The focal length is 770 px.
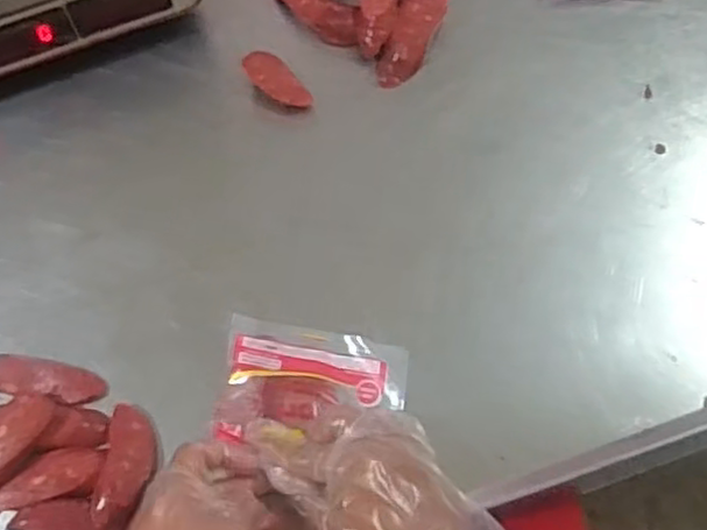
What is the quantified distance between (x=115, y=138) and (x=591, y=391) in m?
0.49

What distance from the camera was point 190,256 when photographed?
69.1 cm

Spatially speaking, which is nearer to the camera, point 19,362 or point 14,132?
point 19,362

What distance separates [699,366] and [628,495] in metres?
0.78

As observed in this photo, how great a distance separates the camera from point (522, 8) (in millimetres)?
768

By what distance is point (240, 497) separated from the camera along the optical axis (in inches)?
21.03

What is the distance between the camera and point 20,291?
67.5cm

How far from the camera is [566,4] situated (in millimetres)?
763

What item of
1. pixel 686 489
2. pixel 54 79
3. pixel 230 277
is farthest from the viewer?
pixel 686 489

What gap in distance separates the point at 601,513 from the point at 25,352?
1017 millimetres

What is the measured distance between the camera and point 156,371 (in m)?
0.65

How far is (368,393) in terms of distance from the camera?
0.62m

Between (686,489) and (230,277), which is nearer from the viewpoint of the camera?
(230,277)

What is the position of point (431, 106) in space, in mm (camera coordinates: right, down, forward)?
(74, -151, 733)

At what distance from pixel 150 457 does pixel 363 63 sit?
42.5 cm

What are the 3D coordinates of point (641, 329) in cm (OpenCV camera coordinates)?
(23.9, 5.3, 64.1)

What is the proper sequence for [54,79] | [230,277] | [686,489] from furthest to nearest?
[686,489] > [54,79] > [230,277]

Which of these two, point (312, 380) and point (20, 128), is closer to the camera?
point (312, 380)

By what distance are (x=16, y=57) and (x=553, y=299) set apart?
0.55 m

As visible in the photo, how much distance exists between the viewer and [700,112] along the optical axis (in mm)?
721

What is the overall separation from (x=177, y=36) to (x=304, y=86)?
5.60 inches

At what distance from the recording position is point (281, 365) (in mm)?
623

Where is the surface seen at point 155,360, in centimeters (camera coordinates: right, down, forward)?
(-16.9, 8.1, 65.4)
